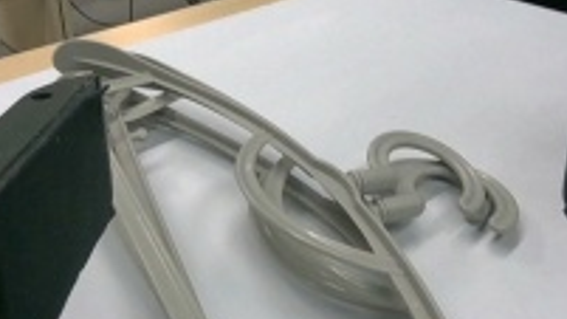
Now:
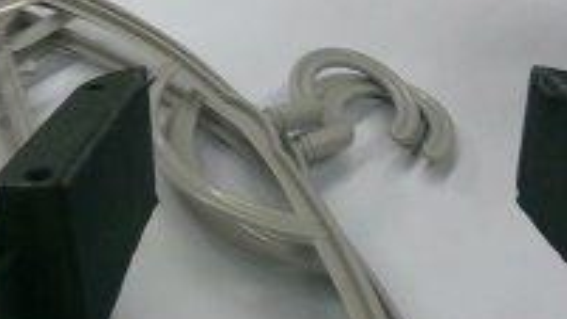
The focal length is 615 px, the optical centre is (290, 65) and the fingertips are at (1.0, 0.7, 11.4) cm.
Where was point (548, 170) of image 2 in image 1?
out of view
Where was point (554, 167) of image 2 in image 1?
out of view
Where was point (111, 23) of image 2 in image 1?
[210, 101]
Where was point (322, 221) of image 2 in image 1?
[400, 261]
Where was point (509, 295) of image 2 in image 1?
out of view
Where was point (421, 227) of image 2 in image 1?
[490, 291]
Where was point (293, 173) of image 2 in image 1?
[372, 220]
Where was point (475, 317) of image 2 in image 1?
out of view
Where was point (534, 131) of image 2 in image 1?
out of view
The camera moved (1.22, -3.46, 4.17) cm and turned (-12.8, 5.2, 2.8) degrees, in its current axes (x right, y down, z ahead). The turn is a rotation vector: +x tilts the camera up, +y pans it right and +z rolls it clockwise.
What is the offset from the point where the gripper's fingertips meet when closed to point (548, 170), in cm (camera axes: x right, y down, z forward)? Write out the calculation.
Same point in image 1: out of view, so can't triangulate
Estimated depth ≈ 9.5 cm
Right of the camera = (x − centre x) × depth ÷ focal length = (548 − 290) × 9.5 ÷ 615 = 4.0 cm
Down from the camera = (y − centre y) × depth ÷ focal length = (170 − 65) × 9.5 ÷ 615 = 1.6 cm
From the fingertips = (right, down, depth) − fingertips = (4.0, 1.6, 9.5) − (1.0, 0.7, 11.4) = (3.0, 0.9, -1.9) cm
Between the fingers? maybe
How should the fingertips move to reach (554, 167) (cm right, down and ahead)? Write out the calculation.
Same point in image 1: out of view, so can't triangulate
Estimated depth ≈ 9.3 cm
Right of the camera = (x − centre x) × depth ÷ focal length = (554 − 290) × 9.3 ÷ 615 = 4.0 cm
Down from the camera = (y − centre y) × depth ÷ focal length = (167 − 65) × 9.3 ÷ 615 = 1.5 cm
From the fingertips = (right, down, depth) − fingertips = (4.0, 1.5, 9.3) − (1.0, 0.7, 11.4) = (3.0, 0.8, -2.1) cm
Between the fingers? maybe
